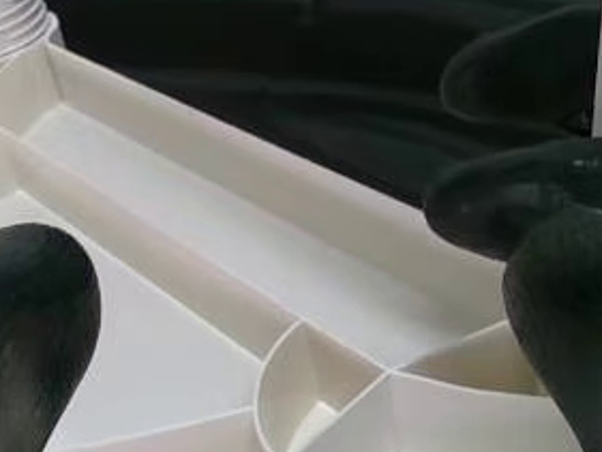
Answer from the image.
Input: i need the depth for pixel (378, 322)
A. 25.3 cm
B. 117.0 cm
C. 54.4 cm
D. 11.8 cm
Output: A. 25.3 cm
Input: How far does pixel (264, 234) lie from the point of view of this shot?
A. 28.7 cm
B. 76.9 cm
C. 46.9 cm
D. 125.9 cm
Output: A. 28.7 cm
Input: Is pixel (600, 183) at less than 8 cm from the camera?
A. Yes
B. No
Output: B. No
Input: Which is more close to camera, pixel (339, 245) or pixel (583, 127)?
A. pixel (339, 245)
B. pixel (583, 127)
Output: B. pixel (583, 127)
